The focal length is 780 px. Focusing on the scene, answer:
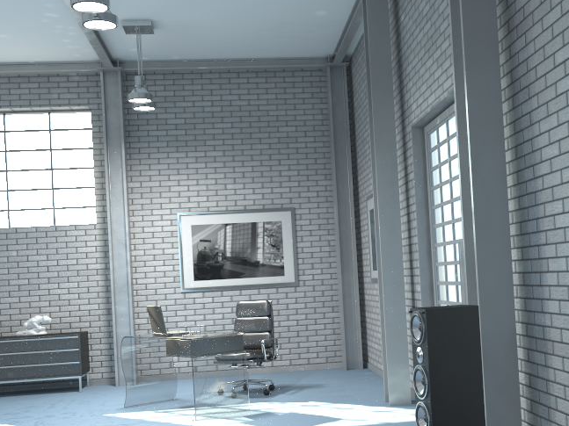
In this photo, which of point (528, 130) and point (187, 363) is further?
point (187, 363)

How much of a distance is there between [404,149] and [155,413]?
3402 mm

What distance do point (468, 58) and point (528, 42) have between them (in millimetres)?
329

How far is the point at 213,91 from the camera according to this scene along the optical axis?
10.2 metres

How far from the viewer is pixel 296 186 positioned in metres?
10.2

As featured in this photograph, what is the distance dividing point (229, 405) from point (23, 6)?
437 centimetres

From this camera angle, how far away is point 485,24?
4.32m

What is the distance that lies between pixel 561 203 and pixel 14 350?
7288mm

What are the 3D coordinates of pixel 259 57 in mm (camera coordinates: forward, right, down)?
(10001, -302, -1955)

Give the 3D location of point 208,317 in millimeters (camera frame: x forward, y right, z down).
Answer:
(9935, -958, 1332)

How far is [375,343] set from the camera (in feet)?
30.2

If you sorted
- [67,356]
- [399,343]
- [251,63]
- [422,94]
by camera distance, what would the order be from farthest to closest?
1. [251,63]
2. [67,356]
3. [399,343]
4. [422,94]

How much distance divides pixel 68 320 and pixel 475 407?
758 cm

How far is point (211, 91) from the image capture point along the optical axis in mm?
10193

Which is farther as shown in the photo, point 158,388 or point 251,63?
point 251,63

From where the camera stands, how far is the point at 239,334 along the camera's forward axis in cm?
717

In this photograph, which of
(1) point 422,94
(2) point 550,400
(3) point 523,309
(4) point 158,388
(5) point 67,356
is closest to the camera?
(2) point 550,400

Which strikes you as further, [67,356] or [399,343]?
[67,356]

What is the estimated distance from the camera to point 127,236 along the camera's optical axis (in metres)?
9.67

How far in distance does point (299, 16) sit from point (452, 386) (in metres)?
6.11

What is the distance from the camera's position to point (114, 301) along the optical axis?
31.6 ft

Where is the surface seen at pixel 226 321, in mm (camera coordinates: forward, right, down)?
(9946, -737, 1391)

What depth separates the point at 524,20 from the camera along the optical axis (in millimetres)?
4188
